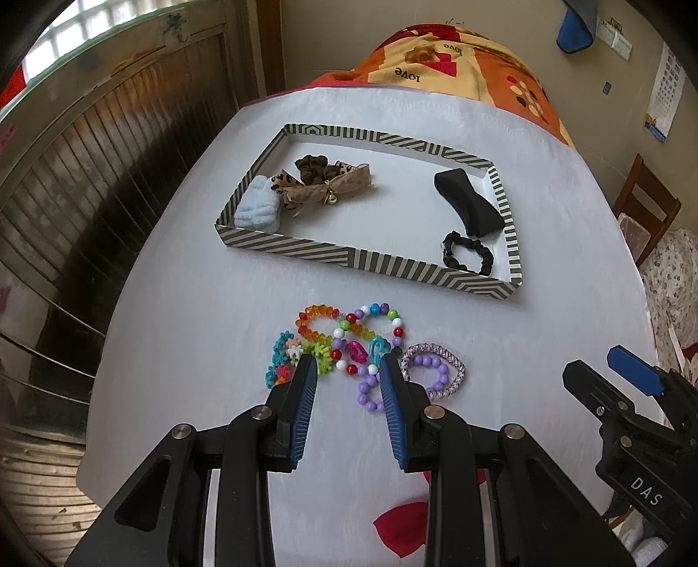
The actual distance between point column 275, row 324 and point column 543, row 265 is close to 13.6 in.
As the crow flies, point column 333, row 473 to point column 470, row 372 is 6.1 in.
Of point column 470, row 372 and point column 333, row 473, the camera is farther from point column 470, row 372.
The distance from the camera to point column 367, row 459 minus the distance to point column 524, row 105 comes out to -7.8 in.
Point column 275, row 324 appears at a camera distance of 9.6 in.
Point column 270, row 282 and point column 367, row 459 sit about 7.5 in from each other.
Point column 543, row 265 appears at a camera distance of 11.6 in.
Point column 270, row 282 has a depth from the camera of 10.4 in.
